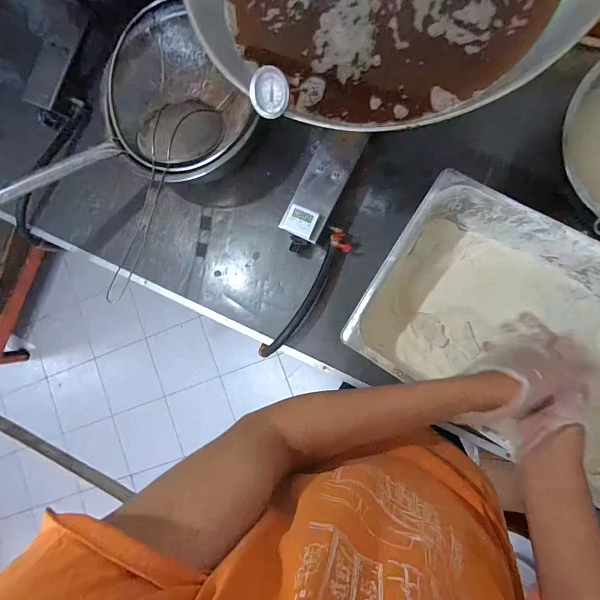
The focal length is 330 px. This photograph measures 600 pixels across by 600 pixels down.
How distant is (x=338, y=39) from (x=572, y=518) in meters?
0.651

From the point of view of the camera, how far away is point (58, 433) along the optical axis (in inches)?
67.57

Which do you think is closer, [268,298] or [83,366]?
[268,298]

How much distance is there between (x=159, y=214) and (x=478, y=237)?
2.216ft

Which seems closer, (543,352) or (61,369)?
(543,352)

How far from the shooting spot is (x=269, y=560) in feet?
0.769

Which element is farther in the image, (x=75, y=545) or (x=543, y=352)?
(x=543, y=352)

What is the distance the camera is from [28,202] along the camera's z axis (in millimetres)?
770

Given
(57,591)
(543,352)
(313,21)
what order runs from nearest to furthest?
(57,591) → (543,352) → (313,21)

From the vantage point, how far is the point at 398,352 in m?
0.630

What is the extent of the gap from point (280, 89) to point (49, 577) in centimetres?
46.3

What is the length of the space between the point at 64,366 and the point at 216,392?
2.797ft

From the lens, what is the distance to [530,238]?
565 millimetres

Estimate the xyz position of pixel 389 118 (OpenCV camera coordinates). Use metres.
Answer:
(0.122, -0.249, 0.453)

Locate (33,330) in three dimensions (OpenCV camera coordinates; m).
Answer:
(-1.323, 0.151, 1.640)

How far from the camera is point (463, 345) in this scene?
2.026ft

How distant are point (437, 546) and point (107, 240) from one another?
83.7 centimetres

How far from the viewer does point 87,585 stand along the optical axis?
16.9 cm

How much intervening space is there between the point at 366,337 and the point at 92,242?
67.0 cm

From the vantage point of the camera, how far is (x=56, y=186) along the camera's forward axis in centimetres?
77.5

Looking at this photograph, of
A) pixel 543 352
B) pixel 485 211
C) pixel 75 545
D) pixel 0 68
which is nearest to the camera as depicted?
pixel 75 545

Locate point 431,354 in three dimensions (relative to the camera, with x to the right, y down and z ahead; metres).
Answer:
(0.251, 0.103, 0.630)

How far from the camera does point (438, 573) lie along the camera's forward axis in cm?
27.9
